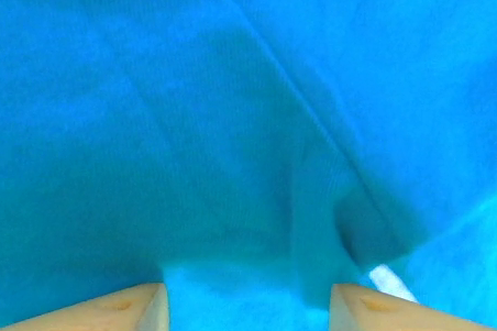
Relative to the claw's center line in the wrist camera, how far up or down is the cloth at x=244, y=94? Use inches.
up by 1.5
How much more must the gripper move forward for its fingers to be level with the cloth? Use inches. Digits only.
0.6
